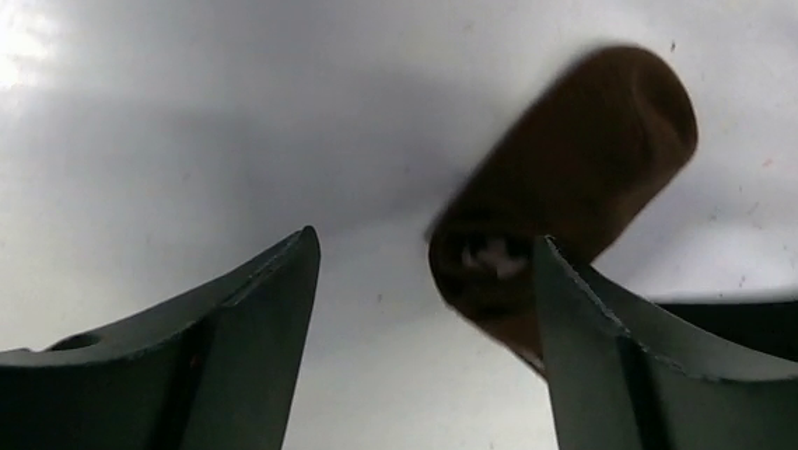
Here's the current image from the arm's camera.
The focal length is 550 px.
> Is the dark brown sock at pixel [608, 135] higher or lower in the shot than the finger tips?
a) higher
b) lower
a
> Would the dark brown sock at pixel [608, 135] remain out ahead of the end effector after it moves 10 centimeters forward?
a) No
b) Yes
a
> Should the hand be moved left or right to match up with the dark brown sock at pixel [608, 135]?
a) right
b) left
a
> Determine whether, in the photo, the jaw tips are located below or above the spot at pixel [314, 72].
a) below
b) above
a
